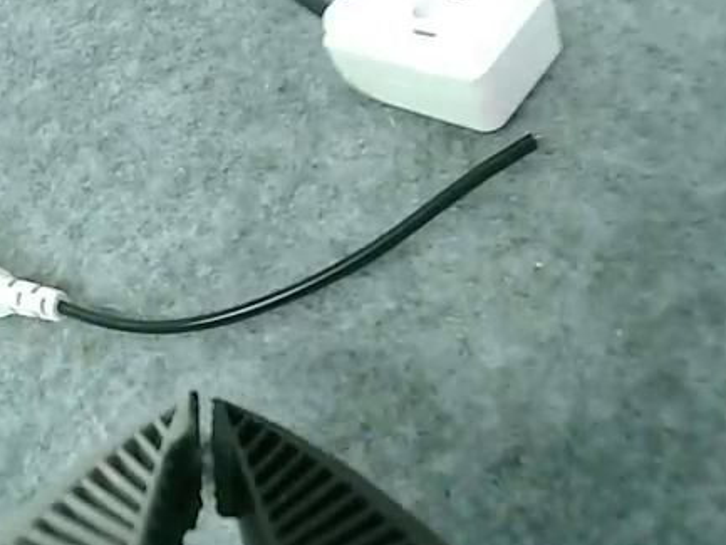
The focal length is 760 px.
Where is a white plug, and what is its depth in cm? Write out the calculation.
Pixel: (446, 44)
Edge pixels: (324, 29), (551, 60)
Size in pixels = sqrt((551 - 324)**2 + (60 - 29)**2) = 229 px
Physical size ~ 5.3 cm
Depth = focal length * physical size / size in pixels = 760 * 5.3 / 229 = 17.6 cm
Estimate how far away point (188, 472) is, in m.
0.119
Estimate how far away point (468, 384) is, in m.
0.159
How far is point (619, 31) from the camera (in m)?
0.175
